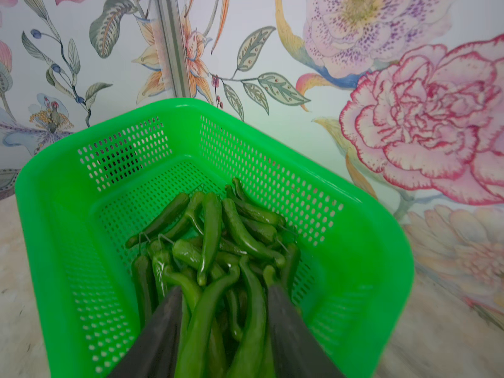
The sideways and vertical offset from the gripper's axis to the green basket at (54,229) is 173 millimetres left and 48 millimetres down.
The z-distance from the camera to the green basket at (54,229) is 213 millimetres.
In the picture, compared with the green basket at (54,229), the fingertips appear lower.
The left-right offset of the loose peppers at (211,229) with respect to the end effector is 14 millimetres left.
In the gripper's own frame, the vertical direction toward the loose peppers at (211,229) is down.
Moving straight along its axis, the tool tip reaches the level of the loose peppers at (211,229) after 102 millimetres.
